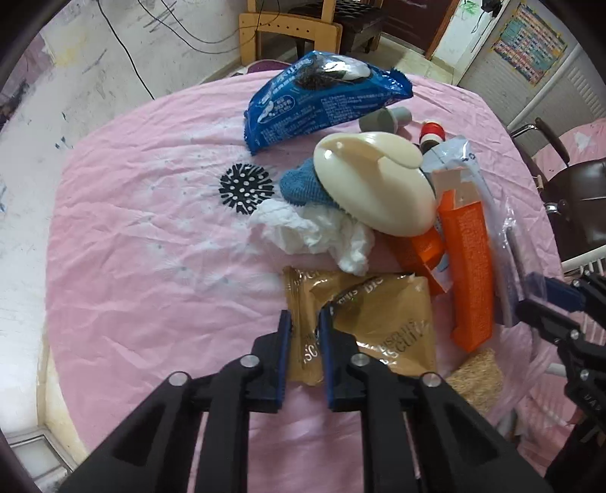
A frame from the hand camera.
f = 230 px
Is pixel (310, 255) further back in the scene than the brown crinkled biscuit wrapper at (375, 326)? yes
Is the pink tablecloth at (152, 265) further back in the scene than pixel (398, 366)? yes
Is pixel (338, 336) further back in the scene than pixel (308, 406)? no
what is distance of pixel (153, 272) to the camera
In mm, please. 127 mm
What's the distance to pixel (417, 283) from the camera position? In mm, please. 111 mm
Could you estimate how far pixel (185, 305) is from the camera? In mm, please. 124 mm
